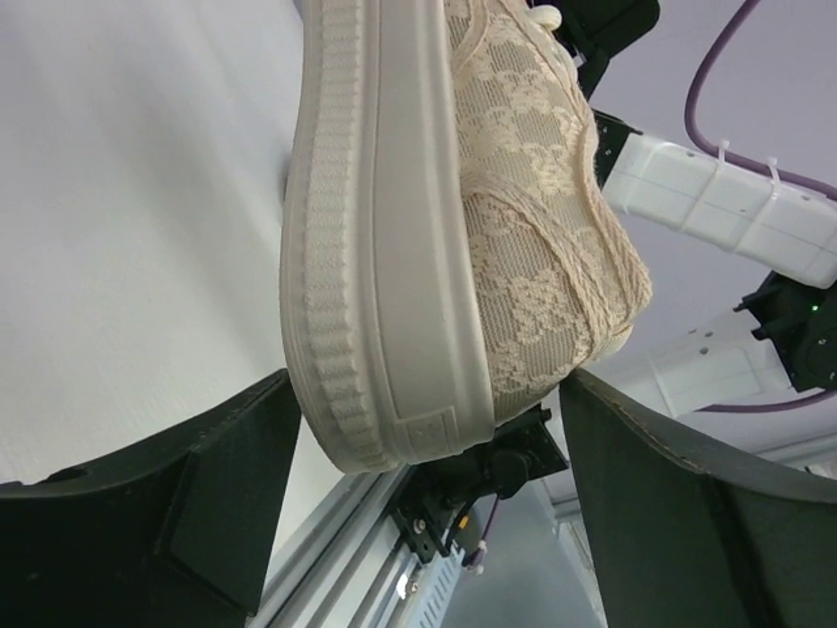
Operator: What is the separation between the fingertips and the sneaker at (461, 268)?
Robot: It measures 5.0 cm.
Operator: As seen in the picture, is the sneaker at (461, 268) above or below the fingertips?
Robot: The sneaker at (461, 268) appears above the fingertips in the picture.
